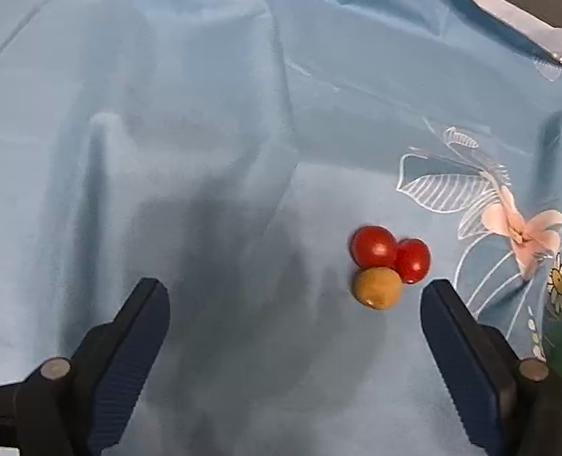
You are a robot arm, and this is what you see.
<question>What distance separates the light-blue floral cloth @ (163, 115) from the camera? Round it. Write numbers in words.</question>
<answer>twenty-three centimetres</answer>
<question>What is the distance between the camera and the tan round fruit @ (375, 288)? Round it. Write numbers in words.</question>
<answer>twenty-three centimetres</answer>
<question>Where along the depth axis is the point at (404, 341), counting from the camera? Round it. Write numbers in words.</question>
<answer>twenty-four centimetres</answer>
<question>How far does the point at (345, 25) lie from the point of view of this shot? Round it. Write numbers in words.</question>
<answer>forty-one centimetres</answer>
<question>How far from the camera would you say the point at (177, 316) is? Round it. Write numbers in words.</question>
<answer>twenty centimetres</answer>
